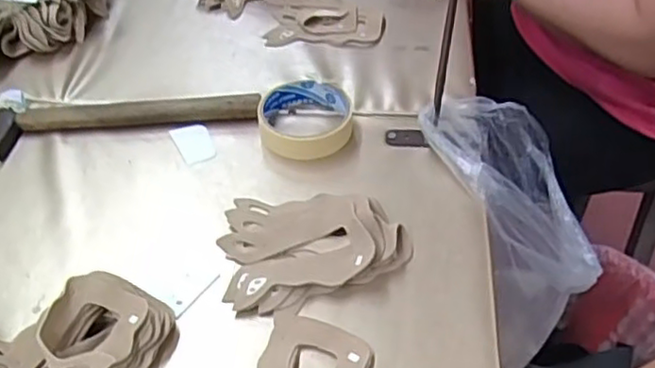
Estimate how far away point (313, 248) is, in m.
0.501
